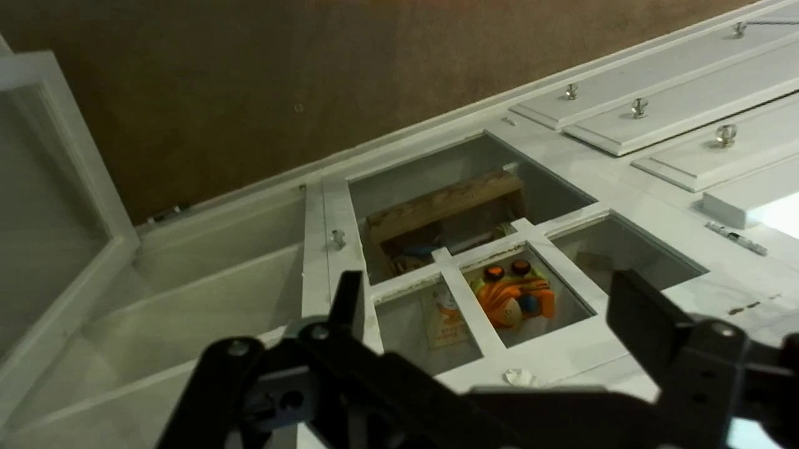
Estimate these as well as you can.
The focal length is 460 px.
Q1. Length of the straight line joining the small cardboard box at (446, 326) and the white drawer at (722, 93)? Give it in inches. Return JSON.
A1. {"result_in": 26.2}

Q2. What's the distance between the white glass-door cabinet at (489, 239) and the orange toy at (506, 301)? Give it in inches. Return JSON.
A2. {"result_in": 9.2}

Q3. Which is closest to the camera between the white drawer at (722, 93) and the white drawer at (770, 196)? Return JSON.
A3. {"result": "white drawer at (770, 196)"}

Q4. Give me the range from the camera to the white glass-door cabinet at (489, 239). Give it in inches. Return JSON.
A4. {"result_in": 33.7}

